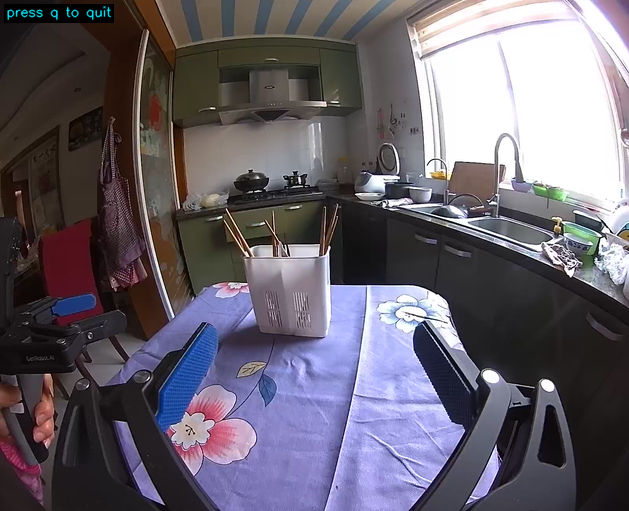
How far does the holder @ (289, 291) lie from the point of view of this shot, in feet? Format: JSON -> {"value_ft": 1.3}
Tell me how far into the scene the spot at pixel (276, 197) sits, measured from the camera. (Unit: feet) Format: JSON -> {"value_ft": 6.5}
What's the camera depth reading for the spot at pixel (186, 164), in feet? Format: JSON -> {"value_ft": 6.7}
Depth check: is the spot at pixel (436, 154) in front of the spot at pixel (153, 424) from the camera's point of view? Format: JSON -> {"value": false}
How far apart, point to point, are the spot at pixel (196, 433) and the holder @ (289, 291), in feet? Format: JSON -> {"value_ft": 0.9}
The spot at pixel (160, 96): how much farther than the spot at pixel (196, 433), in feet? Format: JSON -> {"value_ft": 3.4}
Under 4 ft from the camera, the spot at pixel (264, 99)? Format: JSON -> {"value": false}
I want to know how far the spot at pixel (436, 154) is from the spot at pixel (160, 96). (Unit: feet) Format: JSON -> {"value_ft": 7.0}
